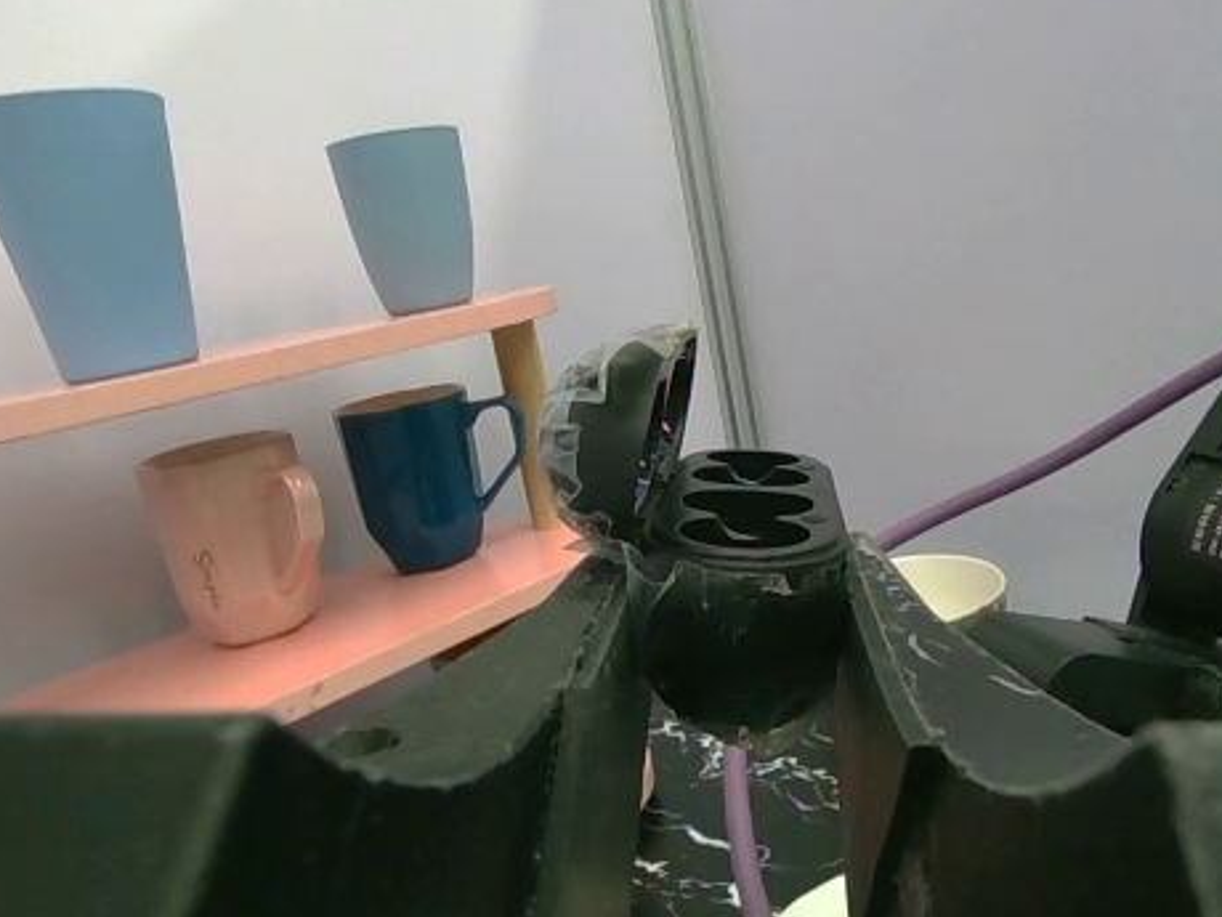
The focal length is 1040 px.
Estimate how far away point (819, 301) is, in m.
1.023
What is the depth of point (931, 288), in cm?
94.2
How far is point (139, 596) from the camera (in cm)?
67.3
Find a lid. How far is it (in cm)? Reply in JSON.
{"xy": [617, 410], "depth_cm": 11.4}
